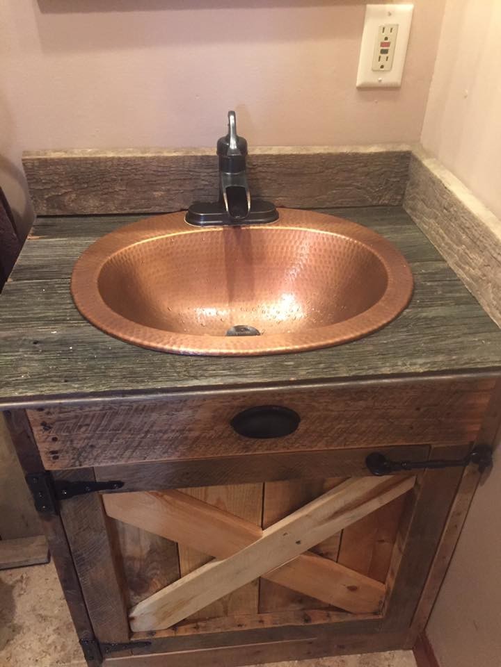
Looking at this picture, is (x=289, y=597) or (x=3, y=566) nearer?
(x=289, y=597)

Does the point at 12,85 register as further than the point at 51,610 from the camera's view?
No

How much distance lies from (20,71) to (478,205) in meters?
0.76

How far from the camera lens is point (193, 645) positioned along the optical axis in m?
1.08

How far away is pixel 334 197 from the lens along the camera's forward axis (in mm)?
1036

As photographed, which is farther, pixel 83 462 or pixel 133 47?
pixel 133 47

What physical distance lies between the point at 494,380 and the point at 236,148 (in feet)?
1.70

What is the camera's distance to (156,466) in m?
0.76

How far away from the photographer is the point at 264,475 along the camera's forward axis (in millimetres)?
801

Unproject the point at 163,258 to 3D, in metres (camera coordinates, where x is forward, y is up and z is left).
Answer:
(0.93, 0.13, 0.15)

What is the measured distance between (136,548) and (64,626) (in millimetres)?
544

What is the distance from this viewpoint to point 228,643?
1093mm

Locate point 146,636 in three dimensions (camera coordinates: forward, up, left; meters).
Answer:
(1.05, -0.58, 0.20)

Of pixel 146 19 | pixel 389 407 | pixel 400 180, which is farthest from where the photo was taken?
pixel 400 180

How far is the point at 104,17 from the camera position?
2.85 feet

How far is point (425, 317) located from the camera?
0.76m

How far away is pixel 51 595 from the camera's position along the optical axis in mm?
1324

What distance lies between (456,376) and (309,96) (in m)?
0.57

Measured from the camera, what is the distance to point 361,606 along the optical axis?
1.06 metres

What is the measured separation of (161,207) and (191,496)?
0.52 m

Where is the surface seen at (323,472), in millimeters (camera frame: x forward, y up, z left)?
(810, -206, -108)

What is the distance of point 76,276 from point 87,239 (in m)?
0.13

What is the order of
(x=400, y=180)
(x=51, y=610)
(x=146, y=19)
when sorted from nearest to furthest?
1. (x=146, y=19)
2. (x=400, y=180)
3. (x=51, y=610)
